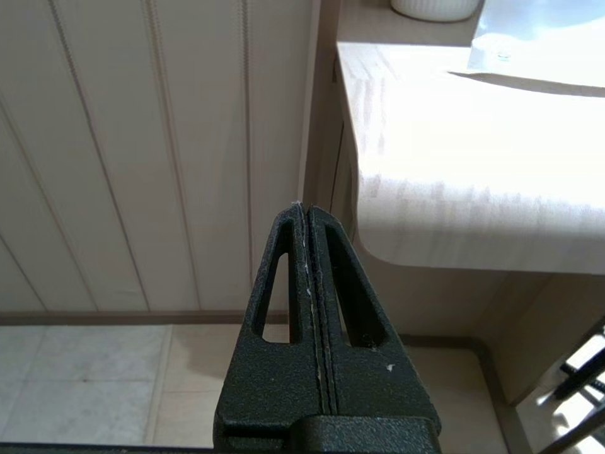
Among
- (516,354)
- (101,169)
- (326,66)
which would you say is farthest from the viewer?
(516,354)

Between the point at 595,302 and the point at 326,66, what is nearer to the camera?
the point at 326,66

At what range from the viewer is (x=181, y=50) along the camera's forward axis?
480mm

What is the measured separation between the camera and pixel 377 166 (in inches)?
11.87

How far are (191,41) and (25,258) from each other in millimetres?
567

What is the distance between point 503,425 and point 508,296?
273 millimetres

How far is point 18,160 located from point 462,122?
0.605 m

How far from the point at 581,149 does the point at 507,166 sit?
0.144 feet

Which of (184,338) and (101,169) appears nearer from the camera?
(101,169)

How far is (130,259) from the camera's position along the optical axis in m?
0.767

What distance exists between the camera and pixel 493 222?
0.300 metres

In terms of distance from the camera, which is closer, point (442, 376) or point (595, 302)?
point (595, 302)

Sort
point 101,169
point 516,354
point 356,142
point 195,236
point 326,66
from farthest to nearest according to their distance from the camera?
point 516,354
point 195,236
point 101,169
point 326,66
point 356,142

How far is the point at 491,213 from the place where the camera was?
298 mm

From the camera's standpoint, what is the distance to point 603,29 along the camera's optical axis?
0.386 metres

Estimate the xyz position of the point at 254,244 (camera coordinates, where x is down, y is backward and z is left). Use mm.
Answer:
(32, -747, 88)

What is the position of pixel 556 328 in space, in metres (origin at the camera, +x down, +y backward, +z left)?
(0.172, -0.716, -0.427)

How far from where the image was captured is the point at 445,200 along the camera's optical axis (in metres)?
0.297

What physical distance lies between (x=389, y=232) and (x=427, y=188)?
0.041m

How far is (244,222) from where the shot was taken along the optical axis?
702 mm

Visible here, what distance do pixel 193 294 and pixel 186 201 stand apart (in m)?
0.275

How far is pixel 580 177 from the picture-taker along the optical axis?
0.944ft

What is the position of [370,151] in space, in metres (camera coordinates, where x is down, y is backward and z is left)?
(-0.057, -0.311, -0.050)
